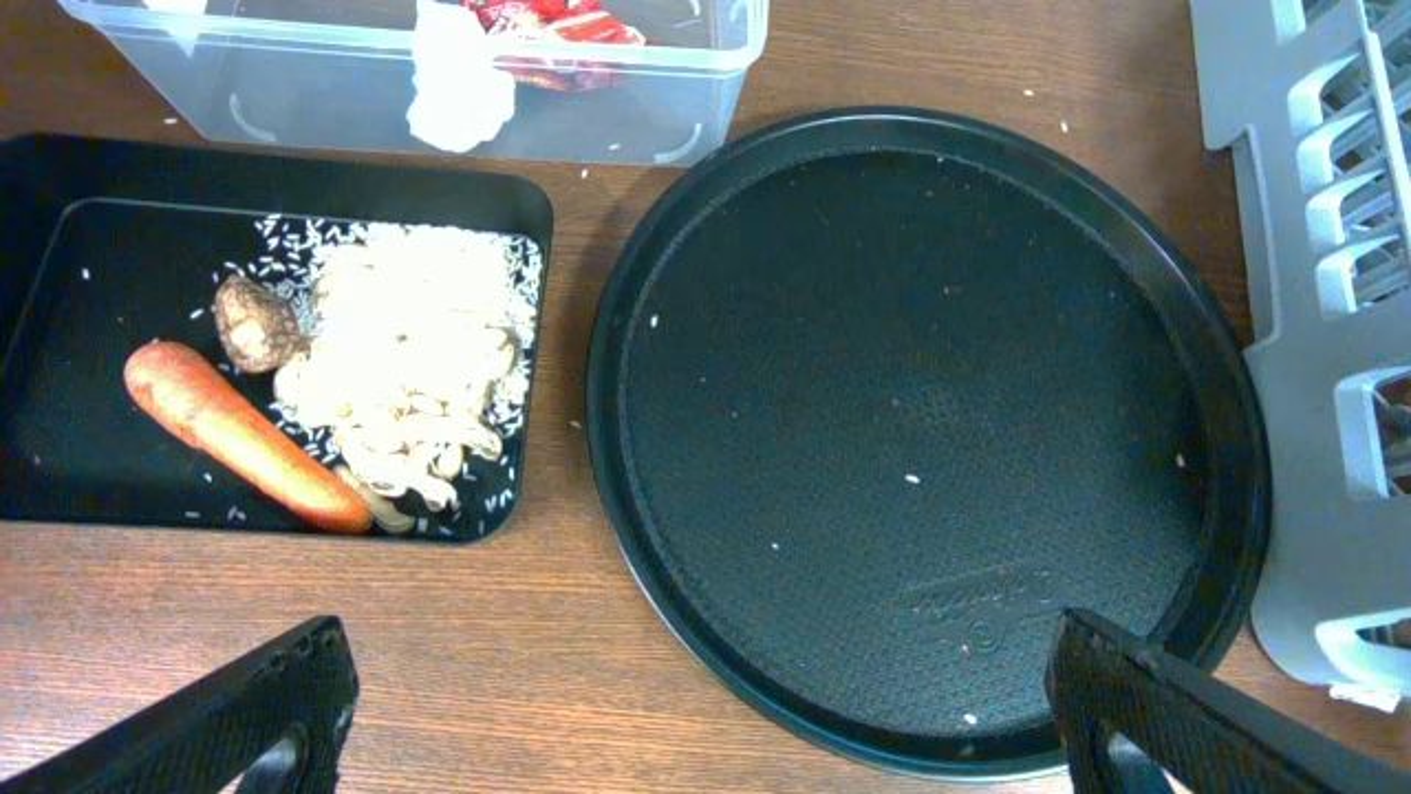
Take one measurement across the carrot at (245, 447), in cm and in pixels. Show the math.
Actual size ≈ 12.0 cm
Edge pixels: (137, 352), (343, 532)
Size in the image = √((343 − 137)² + (532 − 352)²) = 274 px
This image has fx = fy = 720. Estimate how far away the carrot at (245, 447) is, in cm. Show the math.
Distance = focal length × actual size ÷ size in the image = 720 × 12.0 ÷ 274 = 31.5 cm
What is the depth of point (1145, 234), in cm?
41.7
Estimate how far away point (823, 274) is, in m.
0.405
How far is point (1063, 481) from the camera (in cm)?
38.2
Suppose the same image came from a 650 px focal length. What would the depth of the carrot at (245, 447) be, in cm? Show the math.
Distance = focal length × actual size ÷ size in the image = 650 × 12.0 ÷ 274 = 28.5 cm
